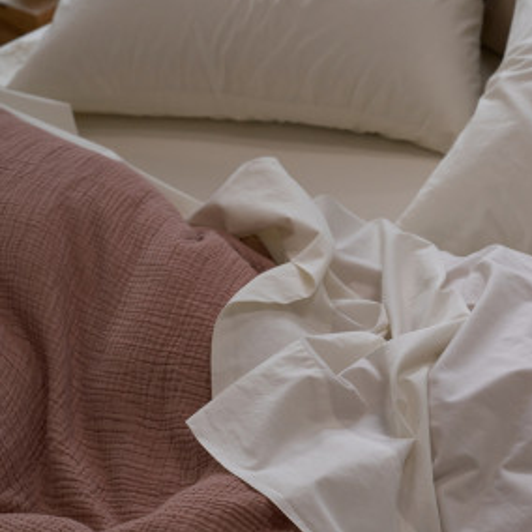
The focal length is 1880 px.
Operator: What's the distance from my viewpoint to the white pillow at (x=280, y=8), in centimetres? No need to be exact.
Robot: In this image, the depth of the white pillow at (x=280, y=8) is roughly 242 centimetres.
